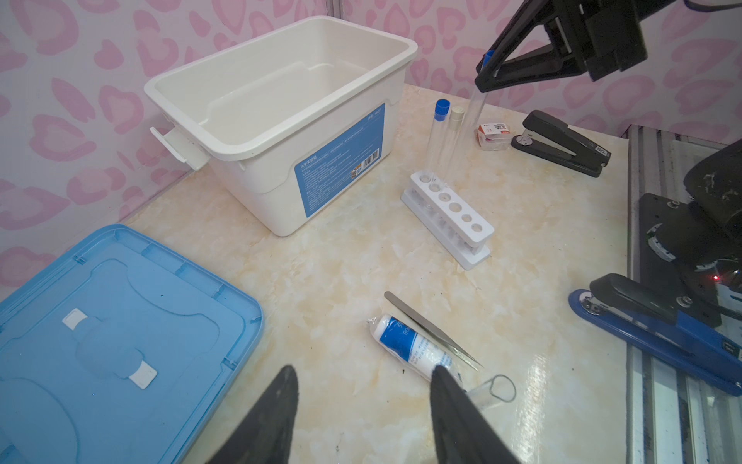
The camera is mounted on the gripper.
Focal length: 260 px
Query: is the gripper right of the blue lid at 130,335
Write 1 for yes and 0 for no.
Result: 1
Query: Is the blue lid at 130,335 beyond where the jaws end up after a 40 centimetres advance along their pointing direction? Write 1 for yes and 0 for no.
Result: 0
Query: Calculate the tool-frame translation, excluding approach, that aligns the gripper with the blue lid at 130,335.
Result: left: 28.2 centimetres, down: 16.4 centimetres
